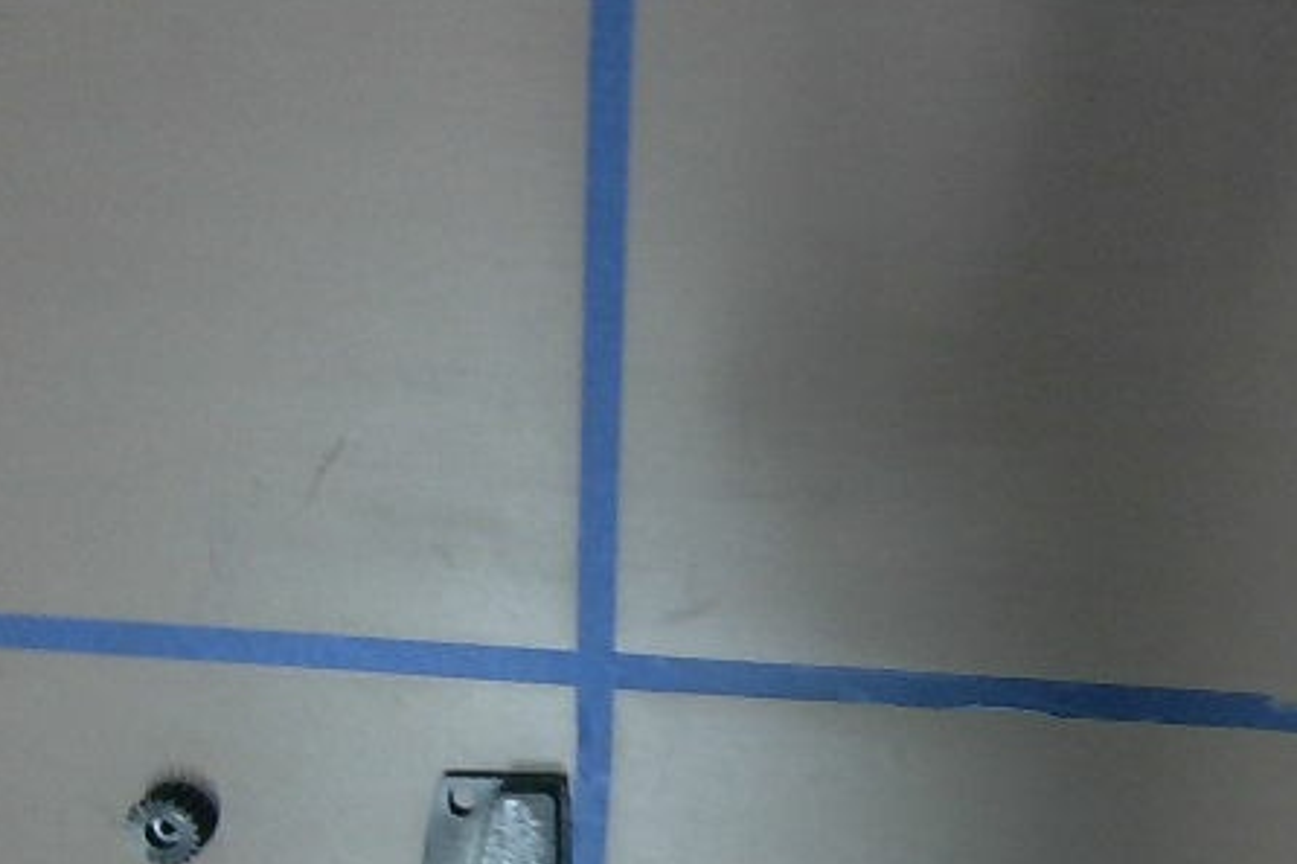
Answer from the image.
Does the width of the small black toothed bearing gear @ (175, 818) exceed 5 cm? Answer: No.
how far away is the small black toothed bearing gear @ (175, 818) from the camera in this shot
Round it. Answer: 36 cm.
